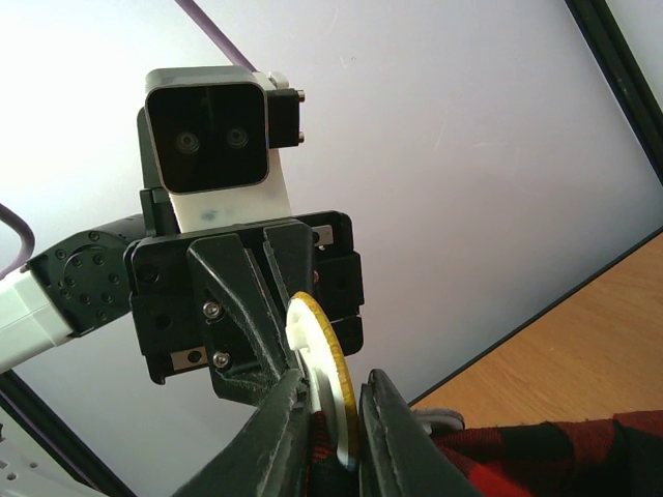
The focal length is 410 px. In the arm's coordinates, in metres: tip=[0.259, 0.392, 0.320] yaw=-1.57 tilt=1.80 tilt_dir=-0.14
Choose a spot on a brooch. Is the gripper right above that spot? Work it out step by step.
Brooch: pixel (329, 362)
Where the gripper would land: (337, 384)
Offset right in the picture: about 0.005 m
Offset up in the picture: about -0.011 m (as if seen from straight overhead; perspective puts the point's pixel above the landing spot)
Picture right, in the arm's axes = (cos(yaw), sin(yaw)) = (cos(-1.57), sin(-1.57)) = (0.001, -1.000)
Picture up, in the arm's axes = (-sin(yaw), cos(yaw)) = (1.000, 0.001)
Move = offset right * picture right + offset up * picture up = 0.005 * (0.001, -1.000) + (-0.011) * (1.000, 0.001) = (-0.011, -0.005) m
New position = tip + move = (0.259, 0.392) + (-0.011, -0.005) = (0.248, 0.387) m
Length of the move = sqrt((-0.011)^2 + (-0.005)^2) = 0.012 m
Lined up (within 0.02 m)? 0.012 < 0.02, so yes
